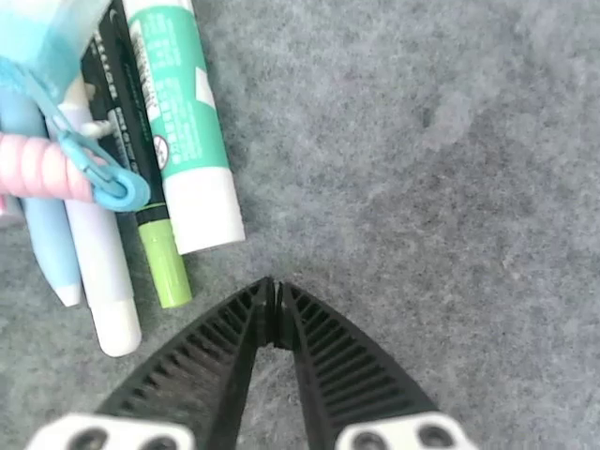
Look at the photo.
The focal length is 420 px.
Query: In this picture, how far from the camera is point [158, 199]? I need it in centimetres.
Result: 12.3 centimetres
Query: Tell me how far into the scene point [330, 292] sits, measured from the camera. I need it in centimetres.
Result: 13.8 centimetres
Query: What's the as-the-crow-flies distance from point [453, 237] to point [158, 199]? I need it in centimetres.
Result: 9.6 centimetres
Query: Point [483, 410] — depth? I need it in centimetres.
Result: 14.1 centimetres
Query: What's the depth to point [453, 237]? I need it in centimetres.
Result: 14.4 centimetres
